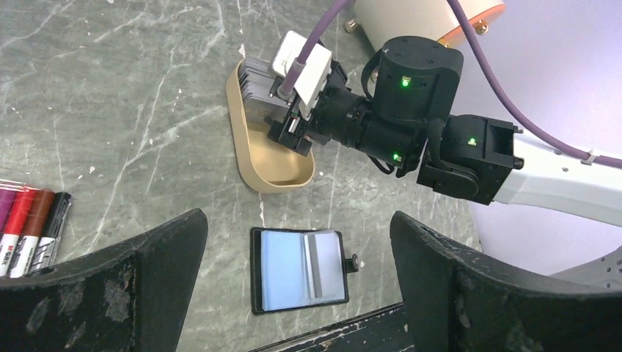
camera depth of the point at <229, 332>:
354 millimetres.
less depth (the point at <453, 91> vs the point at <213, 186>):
The point at <453, 91>.
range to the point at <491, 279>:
70 millimetres.
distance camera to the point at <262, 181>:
401 millimetres.
